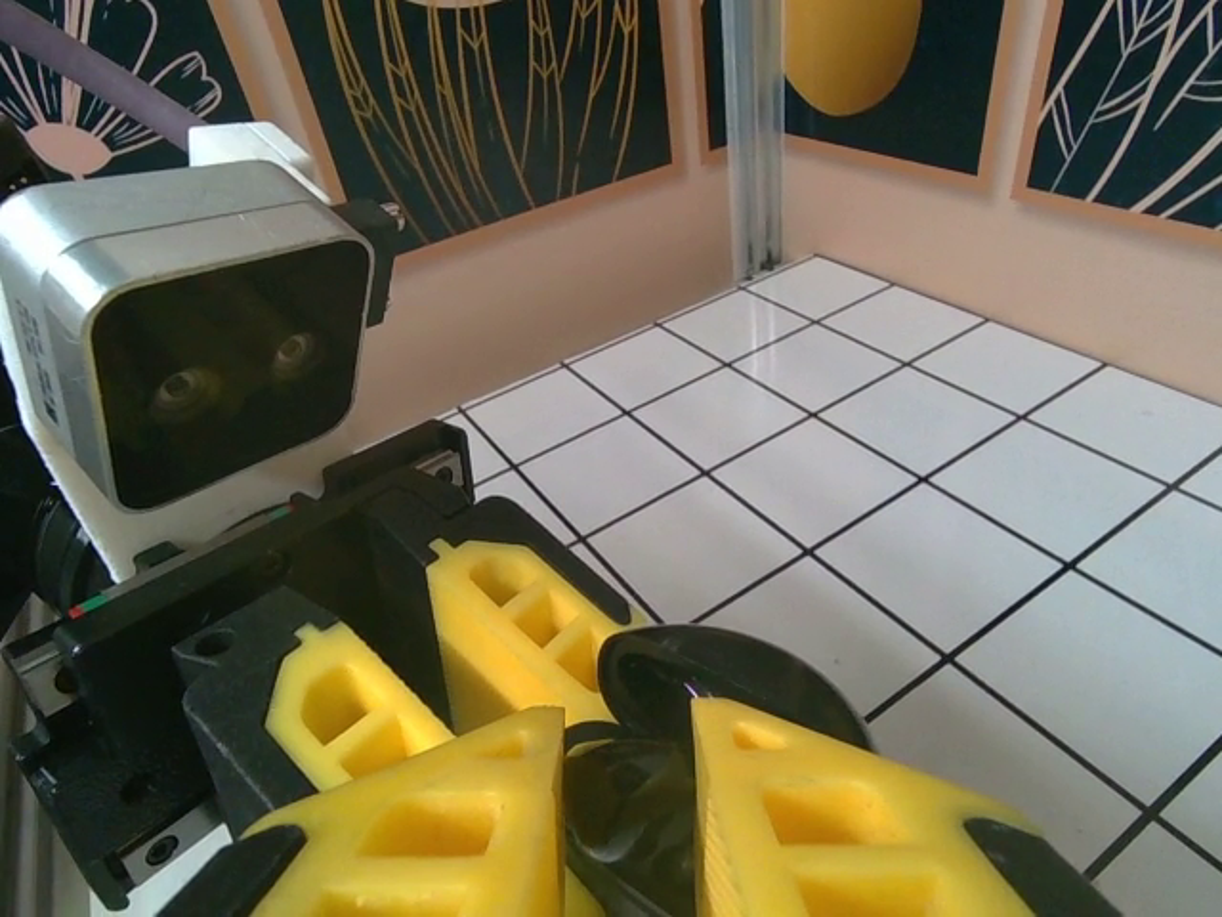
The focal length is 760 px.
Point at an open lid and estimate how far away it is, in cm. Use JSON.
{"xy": [755, 679], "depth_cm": 10.6}
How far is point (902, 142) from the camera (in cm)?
62.8
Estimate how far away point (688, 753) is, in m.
0.087
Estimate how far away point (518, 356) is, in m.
0.724
